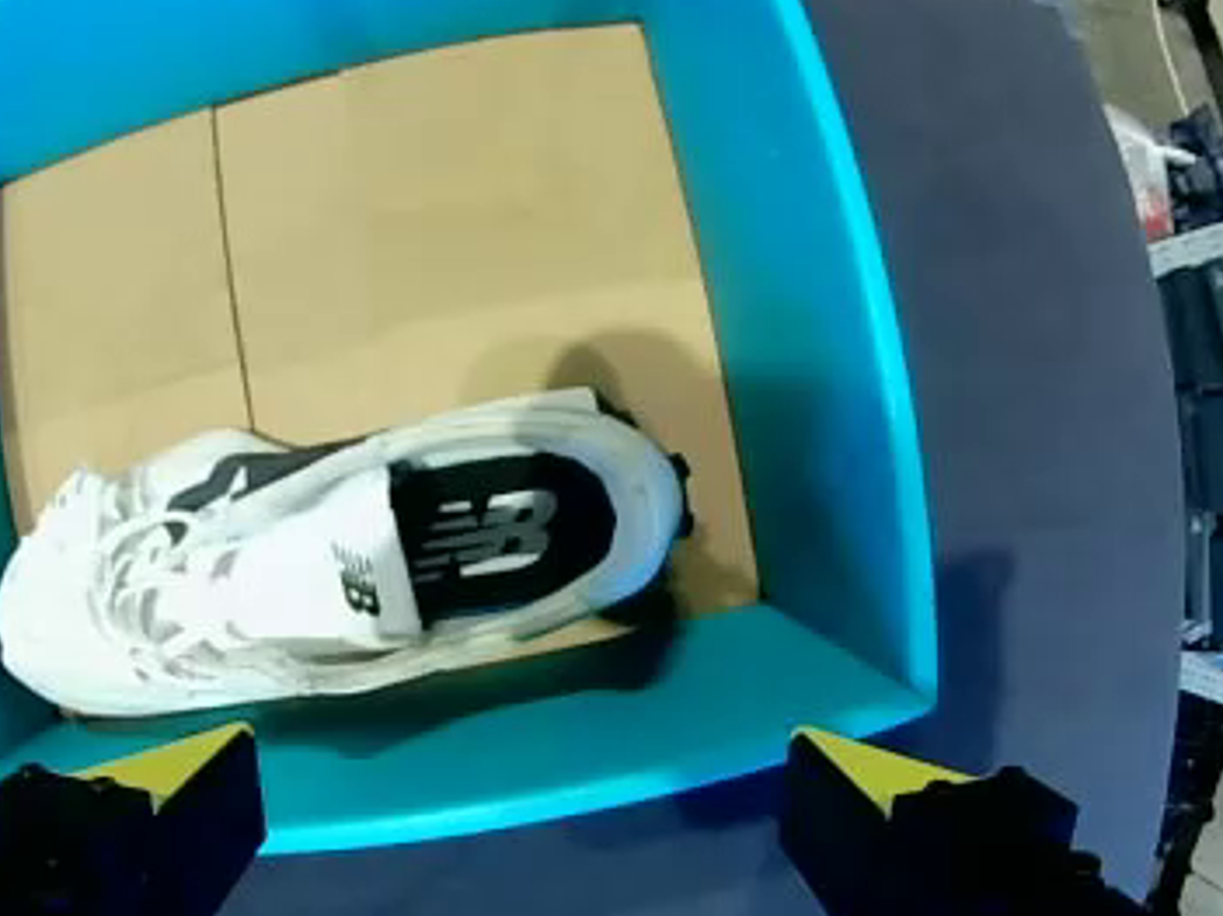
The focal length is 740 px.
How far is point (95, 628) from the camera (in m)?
0.220
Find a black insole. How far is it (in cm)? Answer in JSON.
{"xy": [496, 531], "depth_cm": 27.2}
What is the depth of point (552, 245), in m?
0.314
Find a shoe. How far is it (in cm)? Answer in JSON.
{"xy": [235, 611], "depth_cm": 23.0}
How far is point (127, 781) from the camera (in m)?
0.081
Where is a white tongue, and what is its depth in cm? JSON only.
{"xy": [318, 576], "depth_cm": 22.2}
